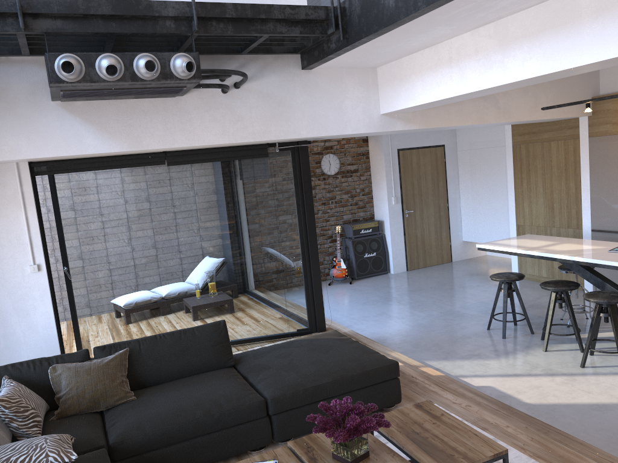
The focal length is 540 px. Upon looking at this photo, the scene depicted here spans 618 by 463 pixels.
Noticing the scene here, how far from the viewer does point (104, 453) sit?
293 cm

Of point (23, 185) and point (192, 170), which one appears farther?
point (192, 170)

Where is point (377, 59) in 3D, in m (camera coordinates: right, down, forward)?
(0.61, -1.61, 4.78)

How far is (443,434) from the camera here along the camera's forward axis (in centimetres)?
275

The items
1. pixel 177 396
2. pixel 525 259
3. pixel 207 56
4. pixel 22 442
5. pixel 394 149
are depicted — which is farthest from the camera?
pixel 394 149

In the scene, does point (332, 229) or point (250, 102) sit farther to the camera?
point (332, 229)

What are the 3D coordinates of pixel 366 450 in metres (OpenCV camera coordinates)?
(0.28, 1.02, 2.59)

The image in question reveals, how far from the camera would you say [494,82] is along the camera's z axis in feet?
12.8

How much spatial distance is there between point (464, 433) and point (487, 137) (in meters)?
7.06

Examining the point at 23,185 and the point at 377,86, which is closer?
the point at 23,185

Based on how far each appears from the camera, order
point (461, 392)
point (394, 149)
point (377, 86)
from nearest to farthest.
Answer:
point (461, 392), point (377, 86), point (394, 149)

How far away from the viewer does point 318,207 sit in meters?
9.07

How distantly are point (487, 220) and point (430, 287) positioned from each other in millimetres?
1953

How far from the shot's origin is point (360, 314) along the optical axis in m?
7.02

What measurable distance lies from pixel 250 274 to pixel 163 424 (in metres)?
2.57

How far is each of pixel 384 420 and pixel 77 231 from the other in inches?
157

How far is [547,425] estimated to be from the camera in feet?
11.8

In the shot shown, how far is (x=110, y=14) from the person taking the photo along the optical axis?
3.53 meters

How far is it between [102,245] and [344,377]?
3.03 metres

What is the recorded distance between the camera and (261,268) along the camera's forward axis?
5650 mm

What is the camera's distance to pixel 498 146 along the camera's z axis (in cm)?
872

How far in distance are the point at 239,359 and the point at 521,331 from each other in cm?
324

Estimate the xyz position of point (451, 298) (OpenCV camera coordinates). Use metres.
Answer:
(1.96, 0.80, 7.37)
